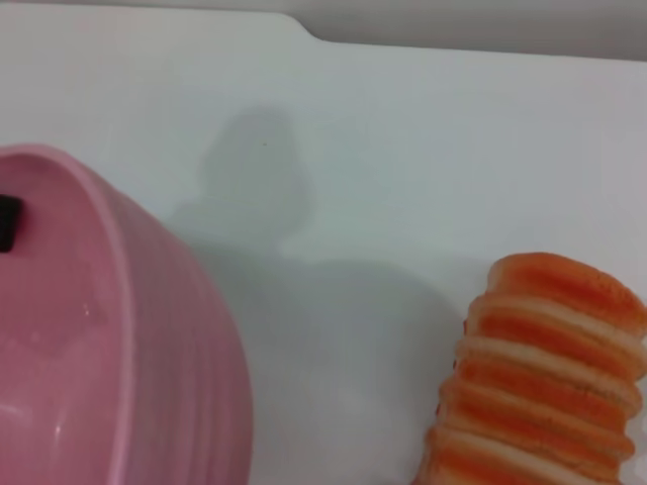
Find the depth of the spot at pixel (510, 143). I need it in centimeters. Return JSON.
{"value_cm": 27}
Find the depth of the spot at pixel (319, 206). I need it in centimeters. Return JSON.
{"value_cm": 29}
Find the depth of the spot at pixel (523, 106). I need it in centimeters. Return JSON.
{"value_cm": 28}
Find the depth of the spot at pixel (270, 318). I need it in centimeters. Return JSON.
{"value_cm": 27}
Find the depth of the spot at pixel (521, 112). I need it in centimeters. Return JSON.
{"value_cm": 28}
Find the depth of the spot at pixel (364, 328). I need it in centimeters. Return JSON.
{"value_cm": 25}
